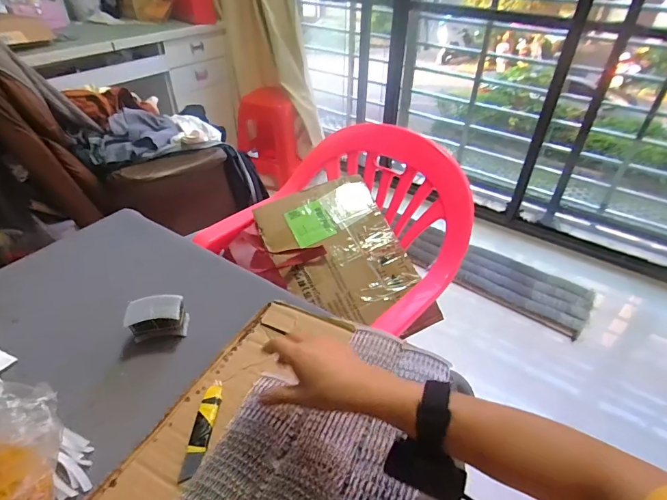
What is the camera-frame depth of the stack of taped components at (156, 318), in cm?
54.0
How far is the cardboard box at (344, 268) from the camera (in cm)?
95.3
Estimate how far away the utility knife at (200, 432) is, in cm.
43.7
